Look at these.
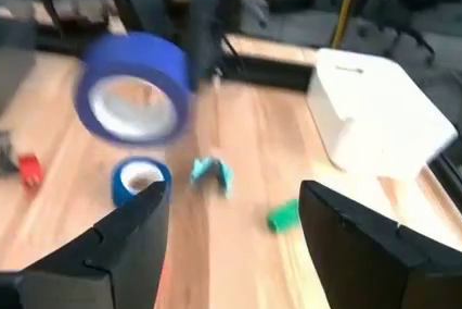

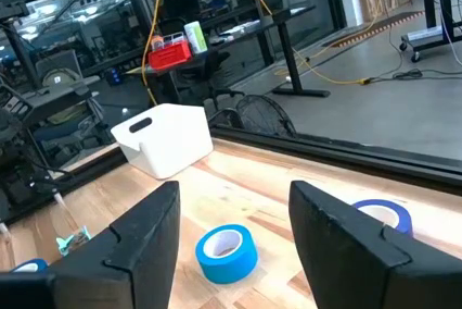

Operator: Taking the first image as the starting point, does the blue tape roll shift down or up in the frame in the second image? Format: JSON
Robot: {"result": "down"}
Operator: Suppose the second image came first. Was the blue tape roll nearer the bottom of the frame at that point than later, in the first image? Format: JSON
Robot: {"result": "yes"}
